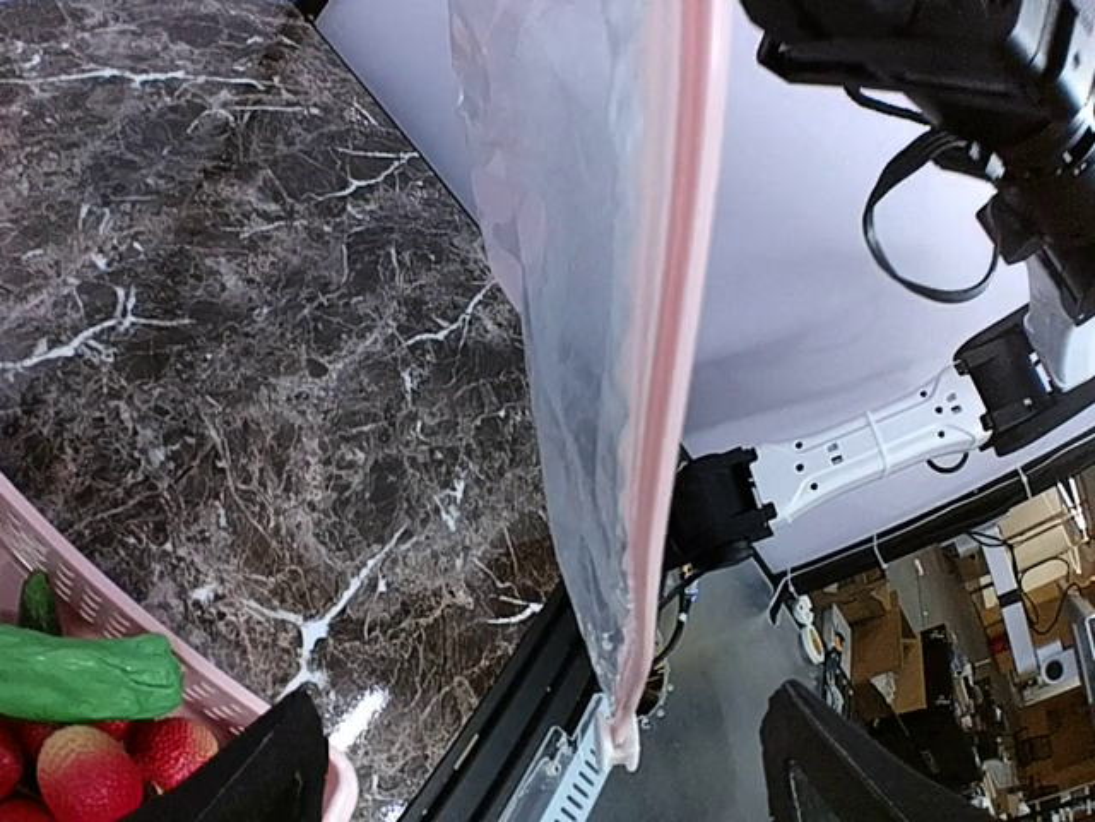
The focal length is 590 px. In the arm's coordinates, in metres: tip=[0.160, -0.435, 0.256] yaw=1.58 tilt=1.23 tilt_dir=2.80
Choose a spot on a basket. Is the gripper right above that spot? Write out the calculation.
Basket: at (31, 547)
Where the gripper would land: (214, 743)
Gap right in the image ≈ -0.110 m
Gap up in the image ≈ 0.051 m
Image right, in the arm's axes = (cos(yaw), sin(yaw)) = (cos(1.58), sin(1.58)) = (-0.009, 1.000)
Image up, in the arm's axes = (-sin(yaw), cos(yaw)) = (-1.000, -0.009)
Move = gap right * image right + gap up * image up = -0.110 * (-0.009, 1.000) + 0.051 * (-1.000, -0.009) = (-0.050, -0.110) m
Target = tip + move = (0.160, -0.435) + (-0.050, -0.110) = (0.110, -0.545) m
Distance to move = sqrt((-0.050)^2 + (-0.110)^2) = 0.121 m
Lined up (within 0.02 m)? 0.121 >= 0.02, so no
